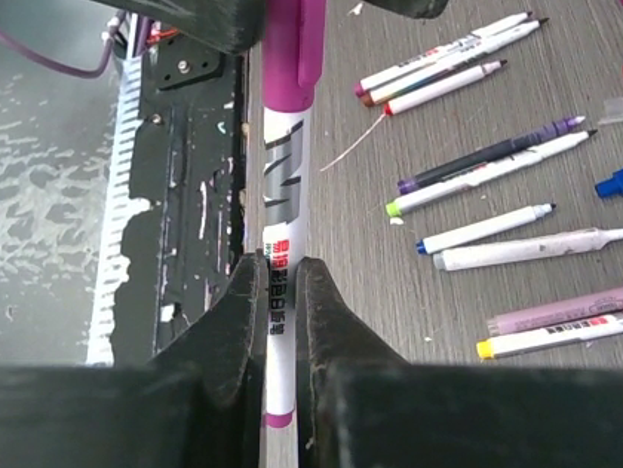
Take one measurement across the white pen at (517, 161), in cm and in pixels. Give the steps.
Actual span ≈ 13.3 cm
Endpoints: (388, 210), (596, 131)
Apparent span = √((596 − 388)² + (210 − 131)²) = 222 px
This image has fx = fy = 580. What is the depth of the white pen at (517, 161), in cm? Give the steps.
Distance from the camera = focal length × actual span / apparent span = 580 × 13.3 / 222 = 34.7 cm
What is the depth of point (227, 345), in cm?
8.7
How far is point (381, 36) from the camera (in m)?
0.449
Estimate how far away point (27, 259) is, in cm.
52.4
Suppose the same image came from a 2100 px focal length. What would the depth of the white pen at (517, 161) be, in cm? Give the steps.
Distance from the camera = focal length × actual span / apparent span = 2100 × 13.3 / 222 = 125.8 cm
